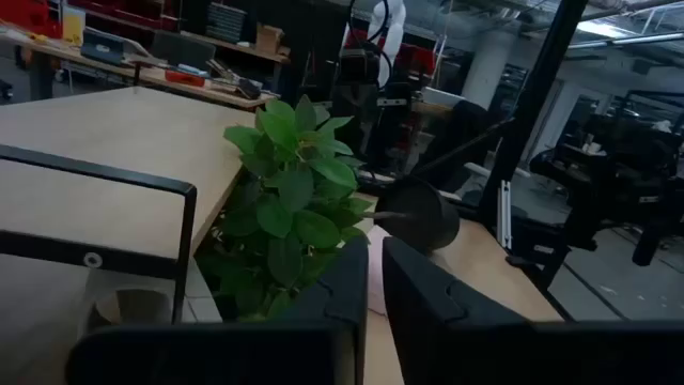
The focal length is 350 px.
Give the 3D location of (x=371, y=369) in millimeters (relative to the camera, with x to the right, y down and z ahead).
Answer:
(25, 160, 317)

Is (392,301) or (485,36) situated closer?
(392,301)

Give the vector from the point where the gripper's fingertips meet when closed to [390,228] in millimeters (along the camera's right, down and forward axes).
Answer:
(64, 33, 448)

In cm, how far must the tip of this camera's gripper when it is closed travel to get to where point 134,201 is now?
15.4

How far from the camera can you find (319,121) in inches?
11.88

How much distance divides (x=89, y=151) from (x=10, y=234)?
11.8cm

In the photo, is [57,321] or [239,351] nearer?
[239,351]

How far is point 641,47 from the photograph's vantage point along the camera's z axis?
4.246 metres

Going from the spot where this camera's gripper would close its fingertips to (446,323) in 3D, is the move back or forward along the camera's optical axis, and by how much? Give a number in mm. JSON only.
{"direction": "back", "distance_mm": 51}

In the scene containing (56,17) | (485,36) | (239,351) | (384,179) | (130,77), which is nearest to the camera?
(239,351)

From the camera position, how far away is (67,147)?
0.243 m

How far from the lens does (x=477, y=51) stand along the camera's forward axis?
15.411ft

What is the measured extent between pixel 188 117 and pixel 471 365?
42.8 centimetres

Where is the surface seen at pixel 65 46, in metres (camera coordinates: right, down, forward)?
(-1.698, -0.910, 2.084)

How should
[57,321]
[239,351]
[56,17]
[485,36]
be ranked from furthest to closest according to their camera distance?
[485,36], [56,17], [57,321], [239,351]

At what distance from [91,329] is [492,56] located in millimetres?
5367

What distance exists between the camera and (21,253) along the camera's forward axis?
0.150 metres

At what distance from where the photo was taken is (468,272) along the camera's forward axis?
0.555 metres

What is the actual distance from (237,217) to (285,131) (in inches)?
3.14

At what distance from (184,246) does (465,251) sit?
55.4 centimetres

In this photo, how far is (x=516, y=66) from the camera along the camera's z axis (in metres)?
4.697

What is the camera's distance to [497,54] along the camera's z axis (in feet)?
15.343

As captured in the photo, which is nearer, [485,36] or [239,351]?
[239,351]

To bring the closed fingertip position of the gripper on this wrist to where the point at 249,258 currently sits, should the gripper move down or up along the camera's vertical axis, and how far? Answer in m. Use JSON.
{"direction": "down", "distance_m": 0.032}

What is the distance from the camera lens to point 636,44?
425.7cm

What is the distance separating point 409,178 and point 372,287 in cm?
19.6

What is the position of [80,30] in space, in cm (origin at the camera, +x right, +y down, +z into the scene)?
(-179.4, -112.5, 232.6)
